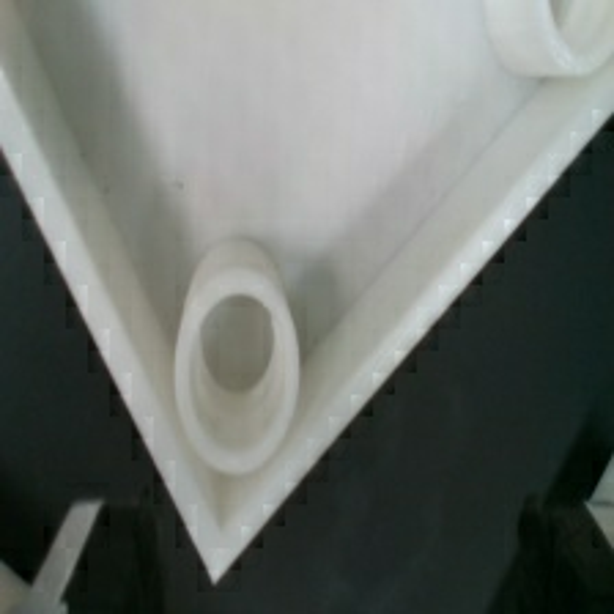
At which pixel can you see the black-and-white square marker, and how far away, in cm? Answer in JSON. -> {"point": null, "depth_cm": null}
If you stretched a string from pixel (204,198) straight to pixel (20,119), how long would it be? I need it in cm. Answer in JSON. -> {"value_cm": 4.9}
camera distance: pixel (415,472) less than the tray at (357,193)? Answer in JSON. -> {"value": false}
